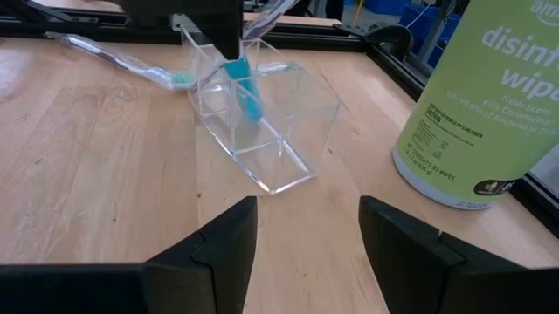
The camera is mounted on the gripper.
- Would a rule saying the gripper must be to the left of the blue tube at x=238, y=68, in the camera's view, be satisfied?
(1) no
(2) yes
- (1) no
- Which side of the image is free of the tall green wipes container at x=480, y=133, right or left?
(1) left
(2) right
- (1) left
